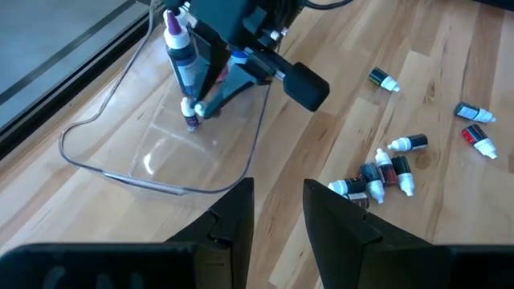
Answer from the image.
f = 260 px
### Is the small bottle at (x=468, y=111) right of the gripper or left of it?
right

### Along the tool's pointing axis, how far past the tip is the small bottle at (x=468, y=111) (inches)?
10.2

